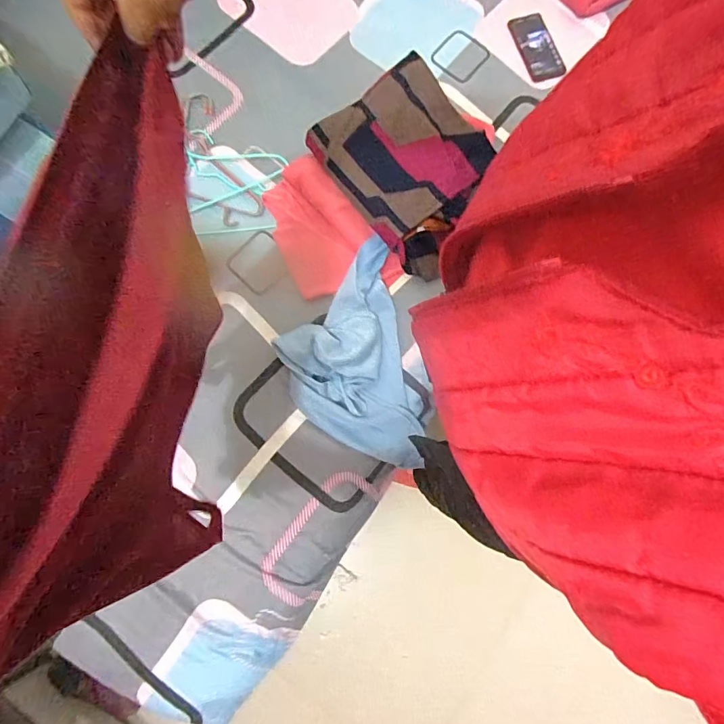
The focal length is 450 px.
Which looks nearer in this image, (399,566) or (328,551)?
(328,551)

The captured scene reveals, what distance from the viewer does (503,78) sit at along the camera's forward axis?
3.147ft

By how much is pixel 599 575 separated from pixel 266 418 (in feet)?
2.177

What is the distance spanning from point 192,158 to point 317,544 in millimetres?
758

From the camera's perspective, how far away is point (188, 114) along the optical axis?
2.914ft

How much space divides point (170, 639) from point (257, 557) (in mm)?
167

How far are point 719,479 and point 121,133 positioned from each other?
1.212ft

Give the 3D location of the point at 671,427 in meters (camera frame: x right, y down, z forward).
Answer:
(0.095, 0.020, 0.137)

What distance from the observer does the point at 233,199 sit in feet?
2.799

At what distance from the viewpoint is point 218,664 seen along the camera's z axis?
68.0 cm

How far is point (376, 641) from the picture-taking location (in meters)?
1.168

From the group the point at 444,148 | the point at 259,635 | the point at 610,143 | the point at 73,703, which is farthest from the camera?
the point at 73,703

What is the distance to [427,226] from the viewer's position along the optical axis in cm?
79.1

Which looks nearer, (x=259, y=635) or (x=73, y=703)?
(x=259, y=635)

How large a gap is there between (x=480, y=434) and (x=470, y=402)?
1.6 cm

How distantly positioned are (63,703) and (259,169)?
1.306 metres

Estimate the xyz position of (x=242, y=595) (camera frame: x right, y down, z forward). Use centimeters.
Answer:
(-18.7, 36.6, 69.7)

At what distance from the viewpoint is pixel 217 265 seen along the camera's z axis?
2.733ft

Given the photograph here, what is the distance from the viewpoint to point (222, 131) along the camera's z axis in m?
0.919

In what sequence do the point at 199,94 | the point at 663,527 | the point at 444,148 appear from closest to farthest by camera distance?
the point at 663,527 < the point at 444,148 < the point at 199,94

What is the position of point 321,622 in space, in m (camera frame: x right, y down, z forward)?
(-0.106, 0.686, 1.170)

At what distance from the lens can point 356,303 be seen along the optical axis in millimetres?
783
